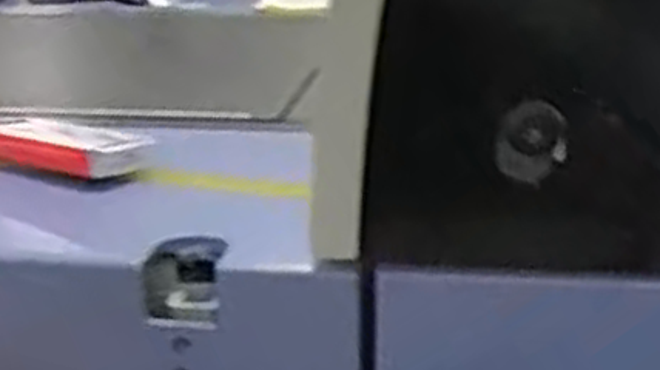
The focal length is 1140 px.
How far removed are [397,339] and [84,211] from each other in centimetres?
26.0

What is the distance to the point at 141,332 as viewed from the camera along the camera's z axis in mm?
705

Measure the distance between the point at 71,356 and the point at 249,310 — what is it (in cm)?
12.0

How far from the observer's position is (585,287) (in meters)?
0.67

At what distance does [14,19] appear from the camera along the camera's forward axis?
6.228 ft

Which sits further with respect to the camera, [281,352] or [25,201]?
[25,201]

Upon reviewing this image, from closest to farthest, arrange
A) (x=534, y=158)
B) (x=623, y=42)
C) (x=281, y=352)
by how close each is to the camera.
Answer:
(x=534, y=158) → (x=281, y=352) → (x=623, y=42)

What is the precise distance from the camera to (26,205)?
2.682 feet

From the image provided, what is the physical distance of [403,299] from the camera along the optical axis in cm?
66.3

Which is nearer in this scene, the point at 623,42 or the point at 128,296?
the point at 128,296

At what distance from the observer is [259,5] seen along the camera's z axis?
6.107ft

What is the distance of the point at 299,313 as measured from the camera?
26.98 inches

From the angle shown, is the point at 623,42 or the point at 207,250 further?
the point at 623,42

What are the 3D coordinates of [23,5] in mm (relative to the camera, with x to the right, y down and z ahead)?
(-521, -305, 1940)

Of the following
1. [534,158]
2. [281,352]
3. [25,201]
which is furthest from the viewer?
[25,201]

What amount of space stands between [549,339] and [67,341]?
298 mm

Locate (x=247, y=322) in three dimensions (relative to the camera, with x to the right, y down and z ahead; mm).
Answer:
(-50, 84, 693)

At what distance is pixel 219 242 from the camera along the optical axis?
73.5 cm

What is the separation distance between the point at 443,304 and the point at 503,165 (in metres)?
0.09

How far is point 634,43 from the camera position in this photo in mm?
1954

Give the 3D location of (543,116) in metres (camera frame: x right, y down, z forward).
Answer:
(0.118, -0.038, 0.632)

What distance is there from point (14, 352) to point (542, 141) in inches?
13.99

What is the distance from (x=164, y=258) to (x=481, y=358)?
0.21 m
